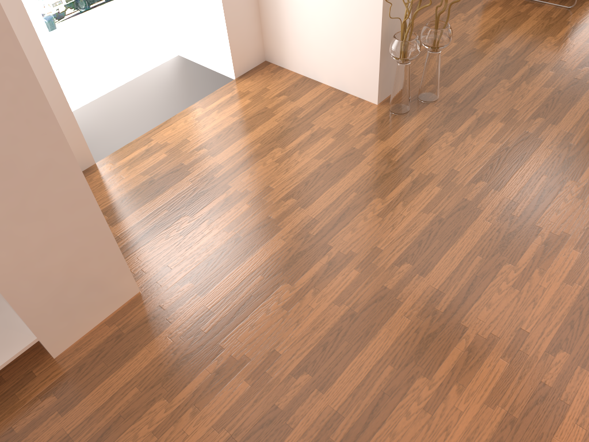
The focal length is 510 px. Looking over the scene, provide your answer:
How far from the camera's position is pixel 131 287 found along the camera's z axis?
2581 millimetres

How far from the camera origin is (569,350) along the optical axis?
2.24 meters

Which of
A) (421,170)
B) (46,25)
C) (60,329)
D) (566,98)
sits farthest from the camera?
(46,25)

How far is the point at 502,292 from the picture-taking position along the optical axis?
2.48 metres

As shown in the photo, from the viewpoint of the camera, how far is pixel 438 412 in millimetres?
2094

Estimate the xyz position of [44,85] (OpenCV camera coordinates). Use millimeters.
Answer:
(-1437, -777, 2927)

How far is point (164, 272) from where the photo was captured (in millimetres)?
2718

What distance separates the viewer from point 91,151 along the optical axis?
420 cm

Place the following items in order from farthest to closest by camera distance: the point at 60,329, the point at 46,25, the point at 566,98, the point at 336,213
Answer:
the point at 46,25 > the point at 566,98 > the point at 336,213 > the point at 60,329

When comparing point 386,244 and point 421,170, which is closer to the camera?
point 386,244

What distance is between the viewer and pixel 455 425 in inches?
80.9

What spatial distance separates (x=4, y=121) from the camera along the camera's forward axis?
1743mm

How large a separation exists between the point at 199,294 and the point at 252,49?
2263mm

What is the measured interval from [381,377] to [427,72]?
2186mm

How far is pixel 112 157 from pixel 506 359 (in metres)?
2.69

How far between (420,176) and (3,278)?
2.25 metres

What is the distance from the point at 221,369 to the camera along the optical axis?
230 centimetres

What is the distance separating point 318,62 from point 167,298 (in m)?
2.16

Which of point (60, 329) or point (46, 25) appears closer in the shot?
point (60, 329)

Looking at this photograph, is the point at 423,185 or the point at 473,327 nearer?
the point at 473,327

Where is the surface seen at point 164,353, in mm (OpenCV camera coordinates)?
(-605, 616, 2379)

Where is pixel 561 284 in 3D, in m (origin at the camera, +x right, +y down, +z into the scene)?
(1.30, 0.31, 2.48)

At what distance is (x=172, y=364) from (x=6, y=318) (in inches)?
31.6
